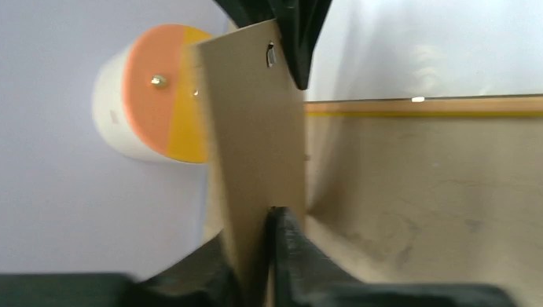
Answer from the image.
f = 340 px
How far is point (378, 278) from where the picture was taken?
Approx. 17.6 inches.
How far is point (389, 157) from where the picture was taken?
Approx. 18.3 inches.
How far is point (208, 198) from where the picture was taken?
Approx. 29.3 inches.
